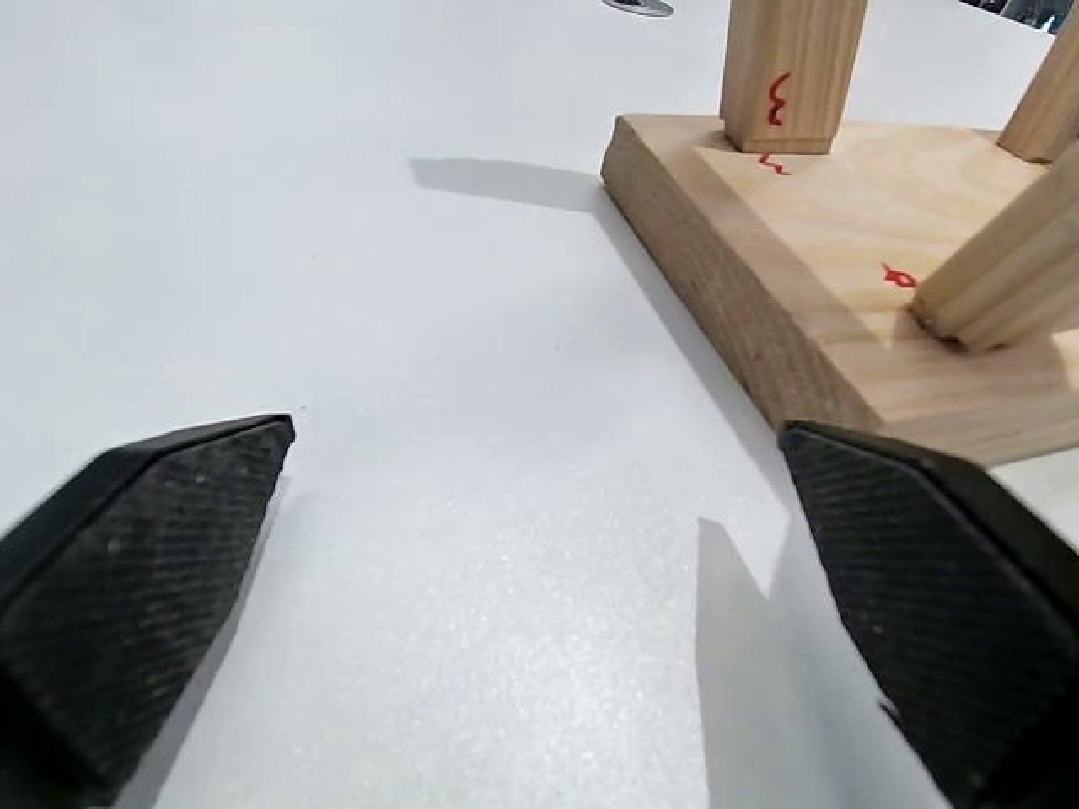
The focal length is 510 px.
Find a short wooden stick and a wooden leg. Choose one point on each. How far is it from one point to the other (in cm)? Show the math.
Short wooden stick: at (1042, 125), depth ≈ 22.3 cm
Wooden leg: at (793, 49), depth ≈ 16.7 cm
Offset in the image plane ≈ 14.3 cm
Depth offset = 22.3 - 16.7 = 5.6 cm
Straight-line distance = √(offset in the image plane² + depth offset²) = √(14.3² + 5.6²) = 15.4 cm
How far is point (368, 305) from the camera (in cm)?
14.5
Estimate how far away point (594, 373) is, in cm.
14.0
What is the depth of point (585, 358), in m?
0.14
